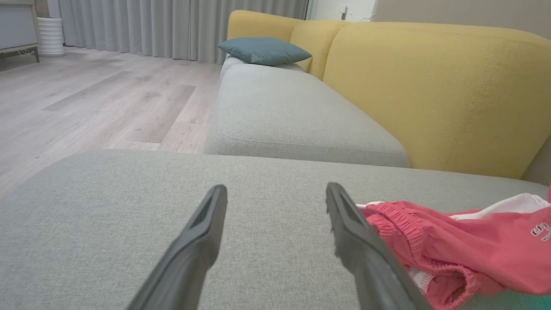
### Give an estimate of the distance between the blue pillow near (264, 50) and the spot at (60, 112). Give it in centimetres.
roughly 122.1 centimetres

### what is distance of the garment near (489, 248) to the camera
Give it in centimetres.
It's 23.1 centimetres away.

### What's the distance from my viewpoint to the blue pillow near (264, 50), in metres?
1.639 metres, roughly.

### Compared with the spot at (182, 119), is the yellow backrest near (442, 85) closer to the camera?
Yes.

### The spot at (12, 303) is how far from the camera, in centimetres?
Around 18.0 centimetres.

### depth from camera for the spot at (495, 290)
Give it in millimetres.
I'd estimate 218 millimetres.

